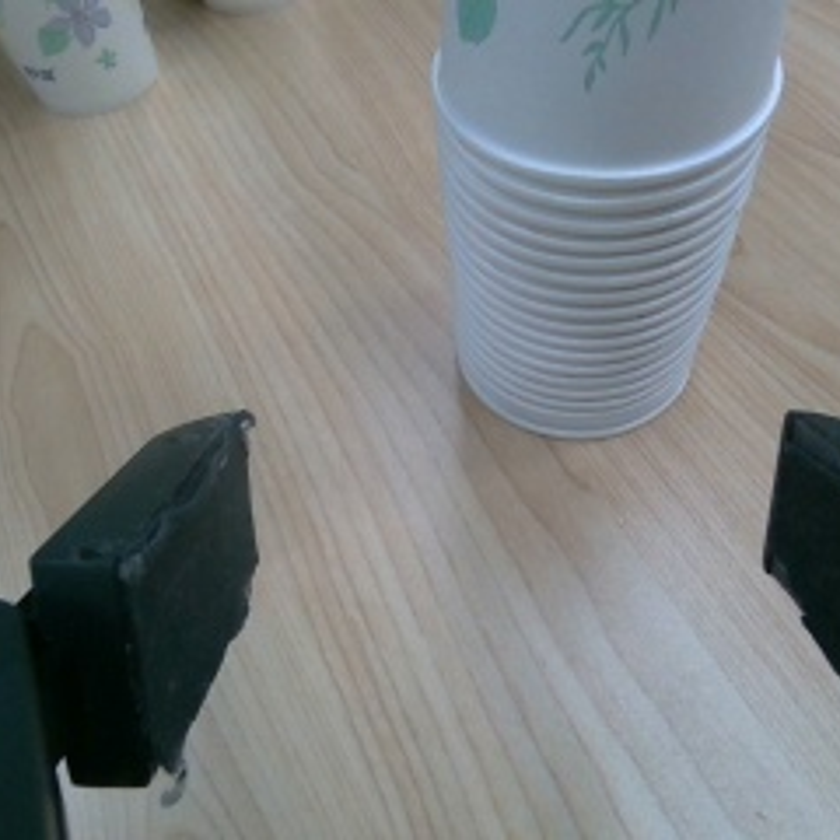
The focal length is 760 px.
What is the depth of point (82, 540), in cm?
6.8
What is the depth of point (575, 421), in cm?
21.2
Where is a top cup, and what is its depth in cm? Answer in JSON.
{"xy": [596, 82], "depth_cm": 12.8}
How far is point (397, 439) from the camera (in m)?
0.226
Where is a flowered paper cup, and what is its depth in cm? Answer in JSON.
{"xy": [78, 43], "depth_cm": 29.6}
